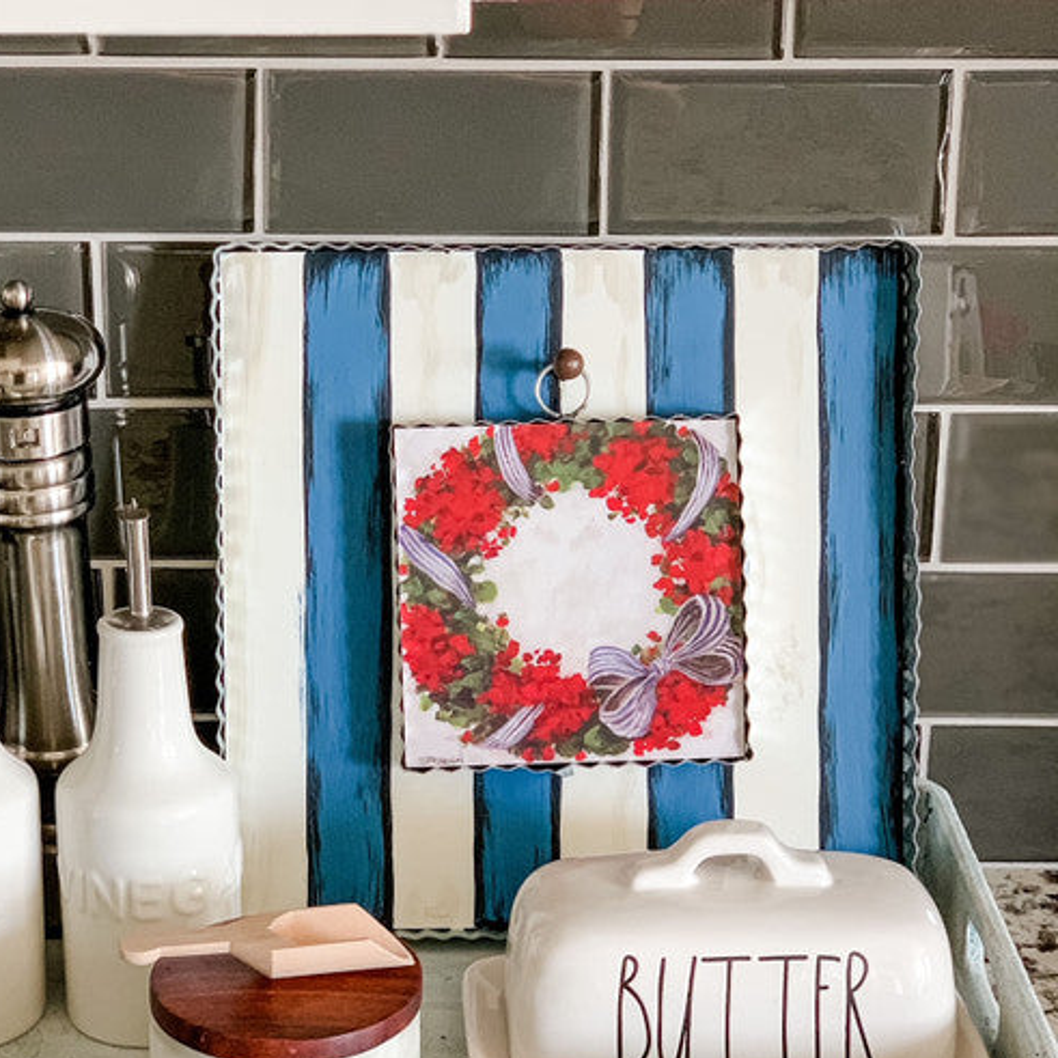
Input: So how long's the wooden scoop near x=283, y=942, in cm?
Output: 9.4 centimetres
